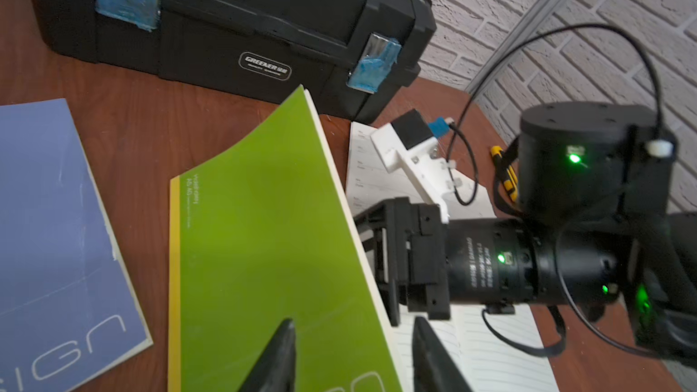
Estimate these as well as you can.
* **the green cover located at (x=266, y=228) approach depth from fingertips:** 8.6 cm
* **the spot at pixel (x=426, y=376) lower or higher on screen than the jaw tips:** lower
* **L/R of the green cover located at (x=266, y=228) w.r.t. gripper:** left
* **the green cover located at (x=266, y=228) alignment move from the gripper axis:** left by 5.5 cm, down by 3.3 cm
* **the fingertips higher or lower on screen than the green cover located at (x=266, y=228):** lower
